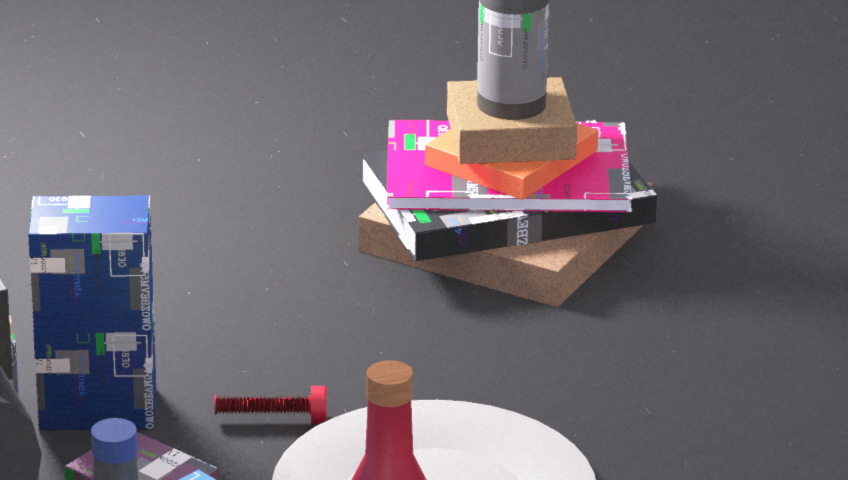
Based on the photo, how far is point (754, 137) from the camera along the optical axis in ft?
10.573

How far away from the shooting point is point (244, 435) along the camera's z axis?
2.770 metres

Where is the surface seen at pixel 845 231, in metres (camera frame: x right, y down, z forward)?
(0.368, -0.007, 3.069)

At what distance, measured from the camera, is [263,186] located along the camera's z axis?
3.132 metres

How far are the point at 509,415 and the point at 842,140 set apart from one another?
59.4cm

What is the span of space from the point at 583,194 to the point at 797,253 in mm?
206

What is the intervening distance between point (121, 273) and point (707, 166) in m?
0.682

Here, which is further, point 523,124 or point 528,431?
point 523,124

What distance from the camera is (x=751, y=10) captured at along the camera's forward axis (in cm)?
345.9

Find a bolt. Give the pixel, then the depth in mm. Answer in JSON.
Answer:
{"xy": [278, 405], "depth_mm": 2775}

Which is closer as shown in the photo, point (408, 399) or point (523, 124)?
point (408, 399)

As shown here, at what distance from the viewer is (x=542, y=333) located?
291.2cm

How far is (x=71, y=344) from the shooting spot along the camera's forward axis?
273.6 centimetres

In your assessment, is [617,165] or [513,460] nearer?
[513,460]

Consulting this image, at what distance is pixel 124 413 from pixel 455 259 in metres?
0.358

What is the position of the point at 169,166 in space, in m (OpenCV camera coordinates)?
(-0.229, -0.066, 3.163)

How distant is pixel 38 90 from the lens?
329.3cm

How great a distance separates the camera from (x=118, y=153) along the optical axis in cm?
318.4
